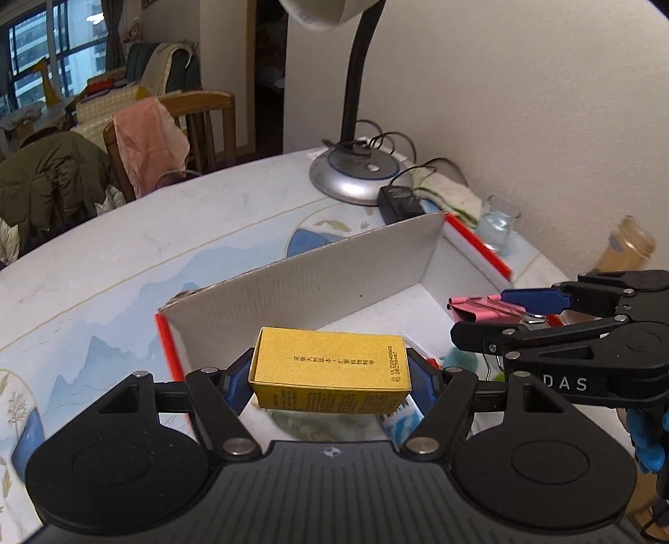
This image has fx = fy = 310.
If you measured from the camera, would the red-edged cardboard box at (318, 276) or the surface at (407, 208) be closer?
Pretty sure it's the red-edged cardboard box at (318, 276).
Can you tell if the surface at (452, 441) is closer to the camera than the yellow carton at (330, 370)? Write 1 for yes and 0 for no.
1
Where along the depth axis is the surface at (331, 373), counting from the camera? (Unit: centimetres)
Its depth is about 12.7 centimetres.
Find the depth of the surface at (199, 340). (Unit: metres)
Its depth is about 0.237 metres.
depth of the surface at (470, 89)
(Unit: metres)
0.490 metres.
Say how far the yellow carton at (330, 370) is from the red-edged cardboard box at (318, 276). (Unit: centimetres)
Straight line: 14.8 centimetres.
